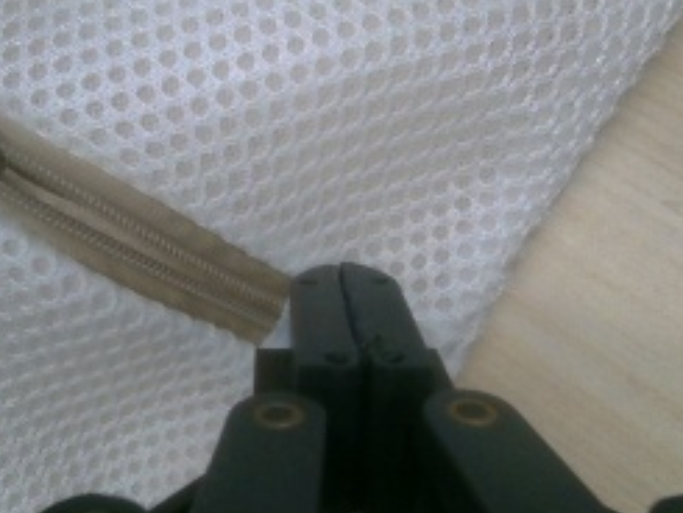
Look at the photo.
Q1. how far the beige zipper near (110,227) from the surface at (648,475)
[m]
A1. ~0.105 m.

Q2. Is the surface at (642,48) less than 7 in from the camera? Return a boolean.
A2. True

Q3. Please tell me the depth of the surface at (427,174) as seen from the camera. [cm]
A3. ~11.7 cm.

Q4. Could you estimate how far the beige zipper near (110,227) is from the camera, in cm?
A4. ~11.3 cm.

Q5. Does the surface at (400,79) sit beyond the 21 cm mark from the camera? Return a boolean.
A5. False

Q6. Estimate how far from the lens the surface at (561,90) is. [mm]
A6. ~116 mm.

